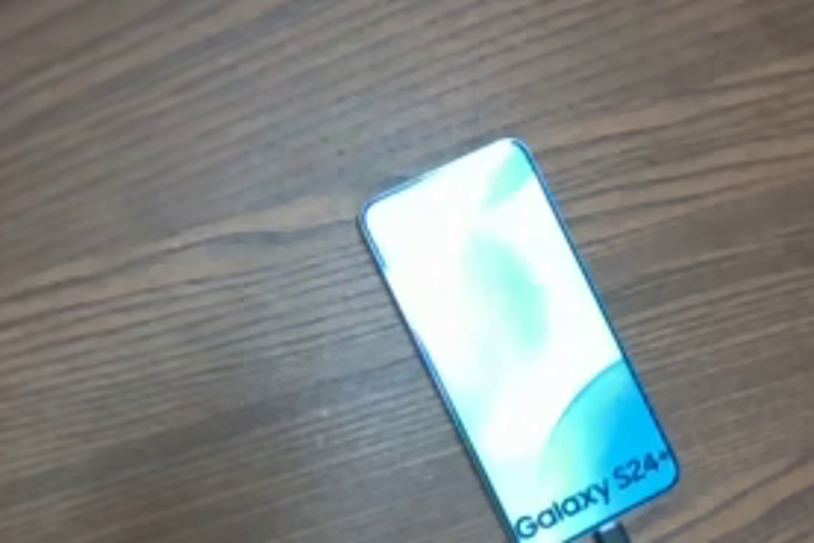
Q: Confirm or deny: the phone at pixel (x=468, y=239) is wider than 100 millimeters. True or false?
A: false
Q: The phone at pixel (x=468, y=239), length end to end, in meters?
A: 0.158 meters
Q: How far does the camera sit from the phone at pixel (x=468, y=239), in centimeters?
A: 38.5 centimeters
